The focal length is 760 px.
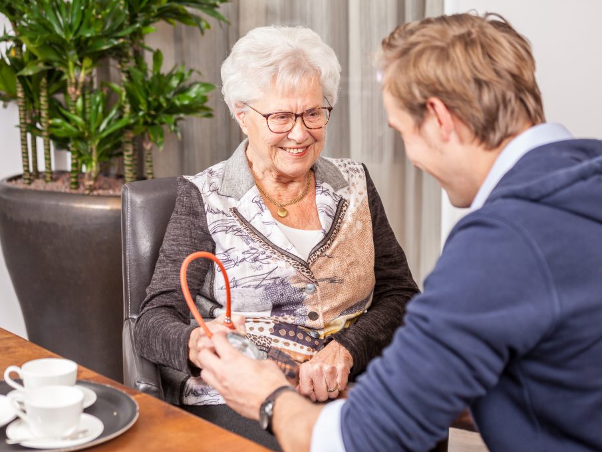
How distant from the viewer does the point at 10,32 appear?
10.2ft

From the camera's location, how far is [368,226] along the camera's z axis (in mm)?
1967

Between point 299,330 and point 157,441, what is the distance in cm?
76

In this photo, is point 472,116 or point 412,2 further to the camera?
point 412,2

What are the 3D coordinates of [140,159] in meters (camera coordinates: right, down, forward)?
(-0.72, -0.30, 3.42)

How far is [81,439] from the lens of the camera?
1.06 meters

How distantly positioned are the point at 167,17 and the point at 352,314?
1634 millimetres

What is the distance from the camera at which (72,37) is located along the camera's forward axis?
106 inches

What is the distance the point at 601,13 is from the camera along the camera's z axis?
256 centimetres

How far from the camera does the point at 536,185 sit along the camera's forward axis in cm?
93

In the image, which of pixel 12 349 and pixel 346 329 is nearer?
pixel 12 349

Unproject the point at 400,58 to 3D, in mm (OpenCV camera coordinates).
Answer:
(139, -233, 1059)

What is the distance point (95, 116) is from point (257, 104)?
1.16 meters

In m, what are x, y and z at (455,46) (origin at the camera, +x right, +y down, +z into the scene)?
(0.21, -0.24, 1.03)

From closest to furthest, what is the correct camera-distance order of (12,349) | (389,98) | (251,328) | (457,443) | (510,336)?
(510,336) → (389,98) → (12,349) → (251,328) → (457,443)

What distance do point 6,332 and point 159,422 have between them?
0.50 metres

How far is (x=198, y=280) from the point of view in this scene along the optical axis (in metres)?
1.78

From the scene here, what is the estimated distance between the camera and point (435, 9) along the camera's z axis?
2.94 metres

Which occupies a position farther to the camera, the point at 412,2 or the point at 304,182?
the point at 412,2

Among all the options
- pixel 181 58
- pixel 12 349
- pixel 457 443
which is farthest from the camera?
pixel 181 58

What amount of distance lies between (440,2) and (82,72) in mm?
1392

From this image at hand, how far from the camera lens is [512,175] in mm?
993

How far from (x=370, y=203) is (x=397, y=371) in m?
1.12
